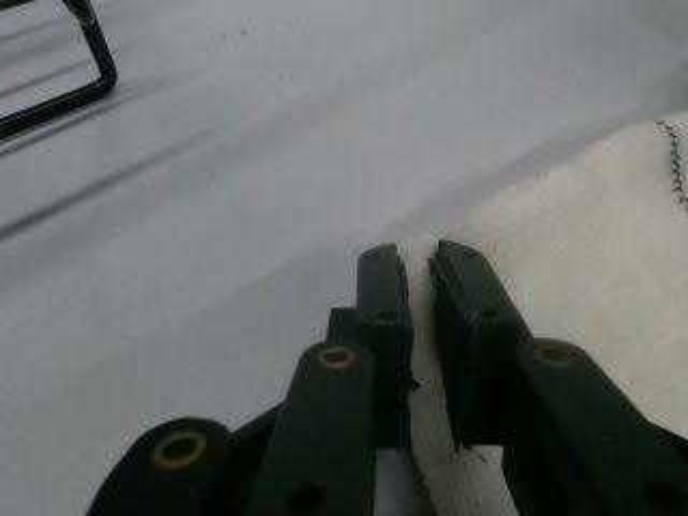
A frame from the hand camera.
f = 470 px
Q: How far away does the spot at 342,207 sit from the point where this was shot in millimetres? Tell me briefly.
A: Approximately 127 mm.
Q: depth from camera for the spot at 302,33
Answer in millimetres. Tell me briefly.
A: Looks like 153 mm.
Q: Tell me how far into the scene the spot at 547,347 sits, measured from the camera. Answer in millimetres. Tell me briefly.
A: 65 mm from the camera.
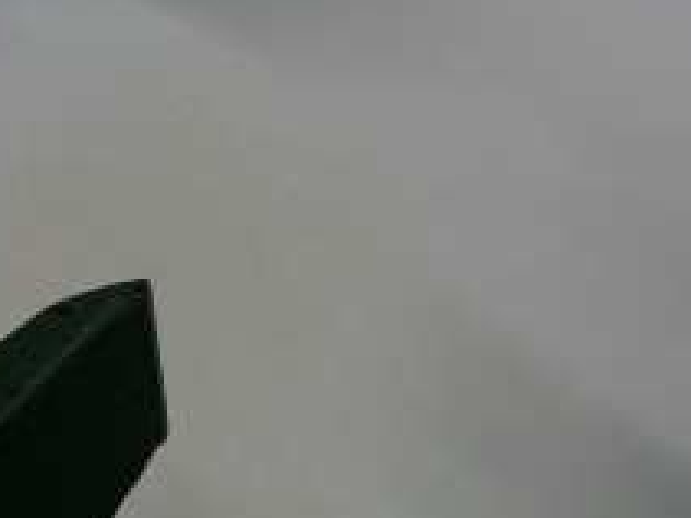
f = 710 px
Q: How far away does the spot at 109,493 sit from the point where this was shot in millimetres? Tell me briefly.
A: Approximately 83 mm.
Q: depth from camera for the spot at 466,83
Answer in millimetres. Tell me briefly.
A: Looks like 227 mm.
Q: Tell me how far into the scene the spot at 103,260 sits, measured from the camera. Answer in millimetres. Tell me briefly.
A: 226 mm from the camera.
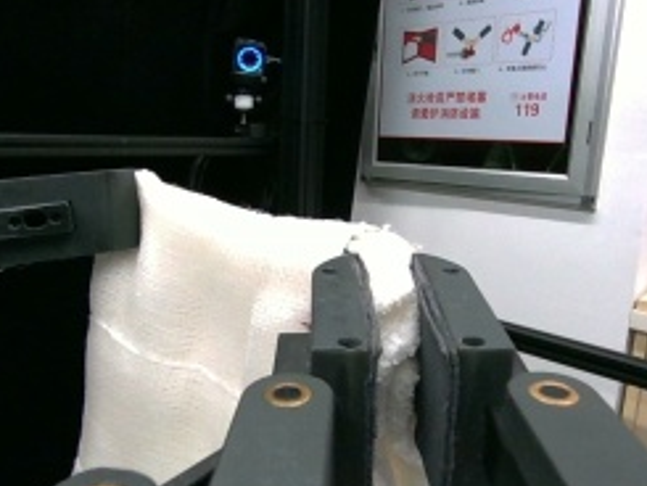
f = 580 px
Q: How far away does the spot at 62,104 sit from the point where this was shot in millimetres? Tell me briefly.
A: Approximately 1113 mm.
Q: depth from camera for the spot at 215,178
Answer in millimetres. Tell me briefly.
A: Looks like 1384 mm.
Q: Tell me how far into the scene the spot at 627,136 sits, measured from the camera. Answer in millimetres. Tell me briefly.
A: 1141 mm from the camera.
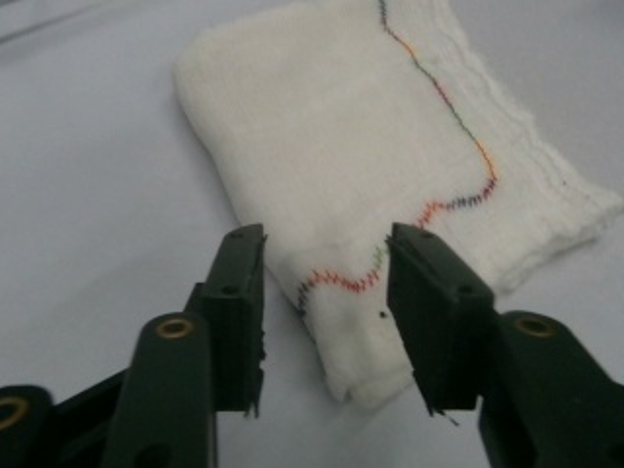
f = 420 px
Q: How far away does the spot at 16,373 sit from the point where this was shot in millimetres? Tell me briefly.
A: Approximately 114 mm.
Q: depth from camera for the spot at 96,273
Answer in millimetres. Tell me briefly.
A: Looks like 131 mm.
Q: Tell me how far into the scene the spot at 320,379 sits, measured from the camera. Answer in millimetres. Tell me briefly.
A: 129 mm from the camera.
